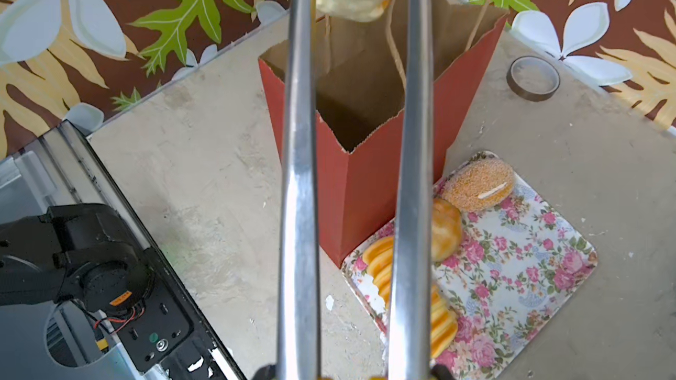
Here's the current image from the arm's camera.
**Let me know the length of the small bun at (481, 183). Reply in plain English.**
It comes to about 100 mm.

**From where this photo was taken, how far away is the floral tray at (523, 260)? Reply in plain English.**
The depth is 483 mm.

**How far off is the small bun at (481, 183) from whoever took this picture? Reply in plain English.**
Estimated at 481 mm.

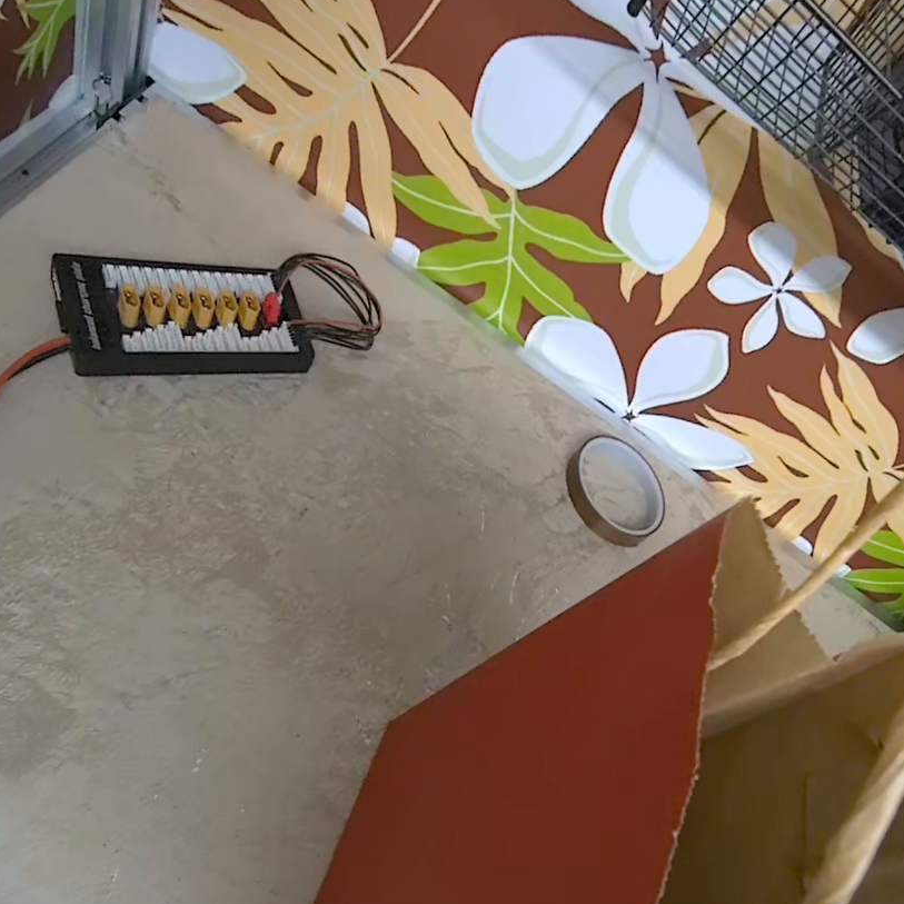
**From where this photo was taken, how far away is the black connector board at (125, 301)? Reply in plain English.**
The depth is 433 mm.

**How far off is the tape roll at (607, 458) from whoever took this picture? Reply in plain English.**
Estimated at 616 mm.

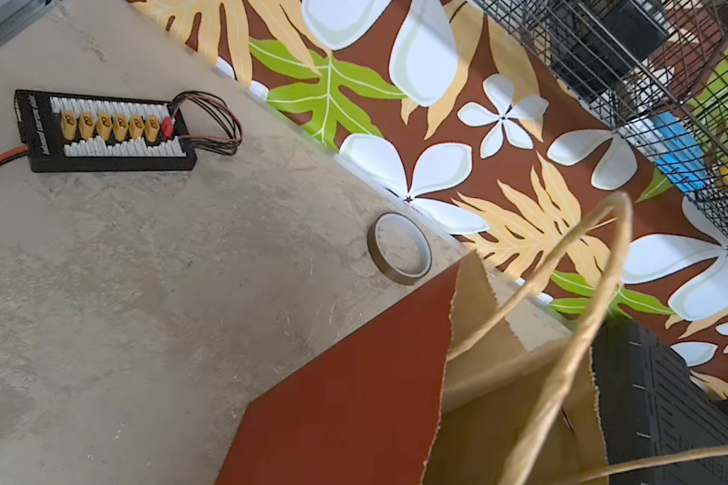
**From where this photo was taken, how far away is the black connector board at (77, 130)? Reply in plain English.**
The depth is 436 mm.

